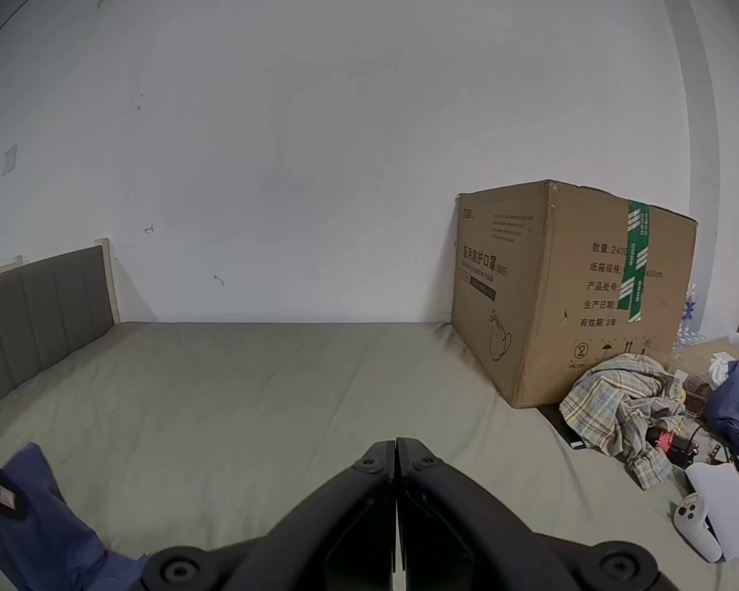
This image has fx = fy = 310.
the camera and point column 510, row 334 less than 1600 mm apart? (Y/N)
Y

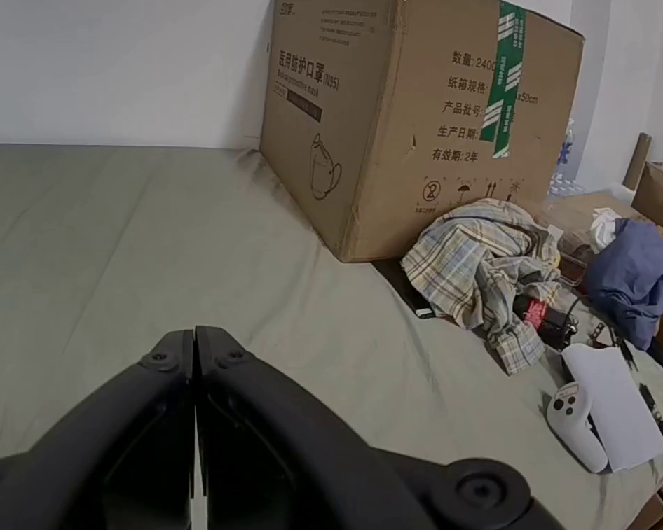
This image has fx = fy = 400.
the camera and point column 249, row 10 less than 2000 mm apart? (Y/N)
Y

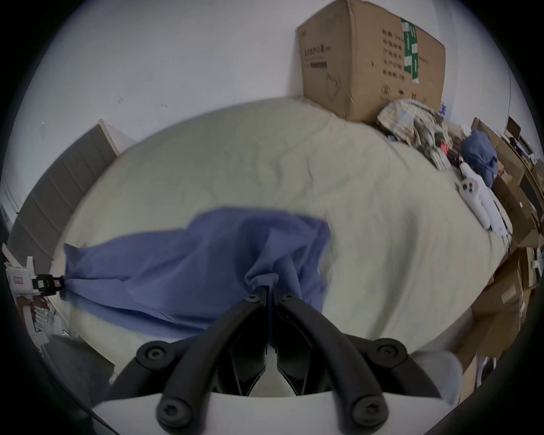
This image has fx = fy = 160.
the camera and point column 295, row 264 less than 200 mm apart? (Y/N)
Y

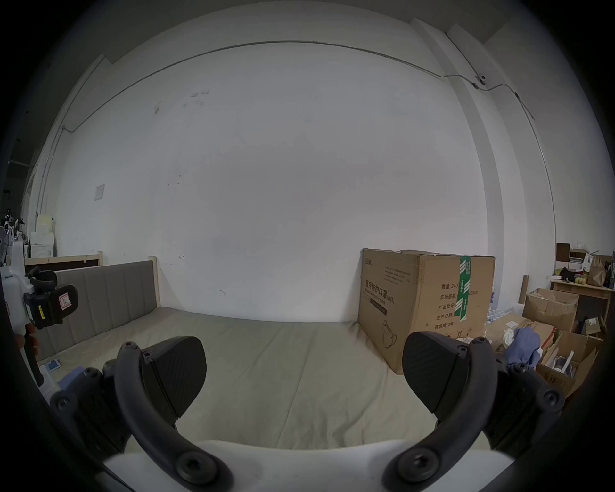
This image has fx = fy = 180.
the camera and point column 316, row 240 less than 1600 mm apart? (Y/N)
Y

